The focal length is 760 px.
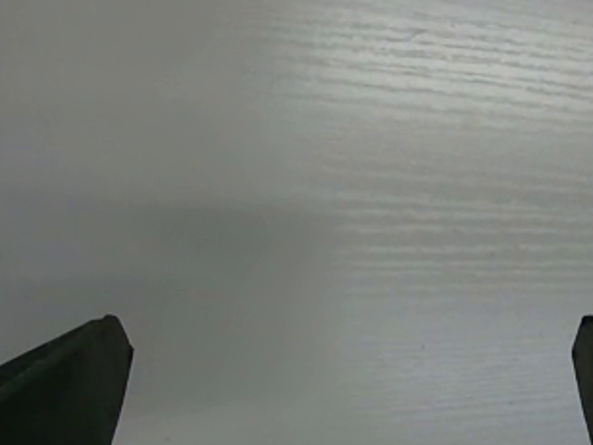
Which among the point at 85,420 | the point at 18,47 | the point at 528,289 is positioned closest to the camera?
the point at 85,420

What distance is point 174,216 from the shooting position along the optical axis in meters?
0.23

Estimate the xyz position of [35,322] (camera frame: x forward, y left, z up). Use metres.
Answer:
(0.233, 0.077, -0.030)

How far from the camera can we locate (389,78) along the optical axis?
0.23 metres

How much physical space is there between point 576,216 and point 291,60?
0.11 m

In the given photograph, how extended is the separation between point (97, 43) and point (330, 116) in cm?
7.0

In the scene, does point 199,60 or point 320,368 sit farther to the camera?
point 320,368

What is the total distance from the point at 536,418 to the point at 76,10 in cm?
20.7

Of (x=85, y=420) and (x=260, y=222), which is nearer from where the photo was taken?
(x=85, y=420)

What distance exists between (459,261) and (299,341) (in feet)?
0.20

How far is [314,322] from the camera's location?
24.8 centimetres

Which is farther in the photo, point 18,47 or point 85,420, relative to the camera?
point 18,47

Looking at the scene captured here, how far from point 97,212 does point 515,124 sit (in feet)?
0.44

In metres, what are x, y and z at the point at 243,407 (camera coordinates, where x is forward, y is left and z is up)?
(0.250, 0.017, -0.061)

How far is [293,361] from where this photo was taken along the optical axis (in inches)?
9.84

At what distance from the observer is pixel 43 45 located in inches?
8.52

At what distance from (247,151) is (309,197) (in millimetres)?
24

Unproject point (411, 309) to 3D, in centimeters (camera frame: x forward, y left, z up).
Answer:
(25.3, -3.9, -2.9)

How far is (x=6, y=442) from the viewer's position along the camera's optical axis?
108 mm

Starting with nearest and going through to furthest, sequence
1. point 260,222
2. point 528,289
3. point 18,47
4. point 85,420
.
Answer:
1. point 85,420
2. point 18,47
3. point 260,222
4. point 528,289

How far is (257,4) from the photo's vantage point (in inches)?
8.78

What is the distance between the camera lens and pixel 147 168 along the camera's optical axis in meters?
0.23

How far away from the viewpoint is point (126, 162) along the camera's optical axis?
8.94 inches
